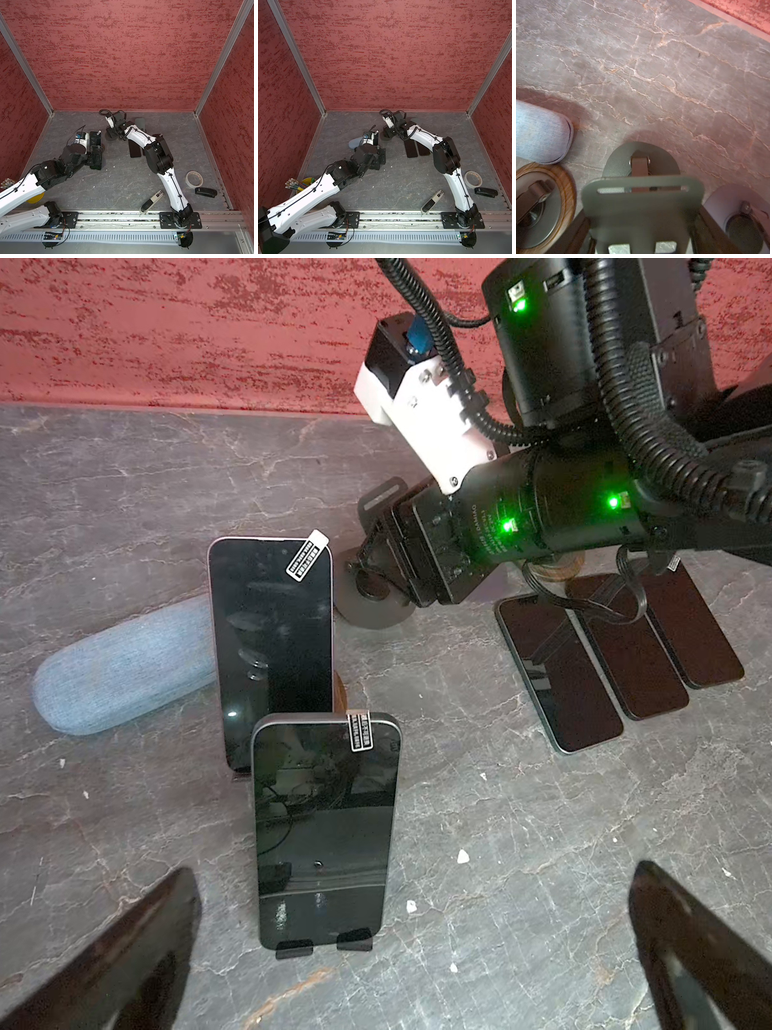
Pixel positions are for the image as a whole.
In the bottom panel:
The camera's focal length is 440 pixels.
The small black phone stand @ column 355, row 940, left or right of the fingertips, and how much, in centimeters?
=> 3.4 centimeters to the left
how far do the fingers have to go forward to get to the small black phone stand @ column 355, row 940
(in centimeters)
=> Approx. 9.7 centimeters
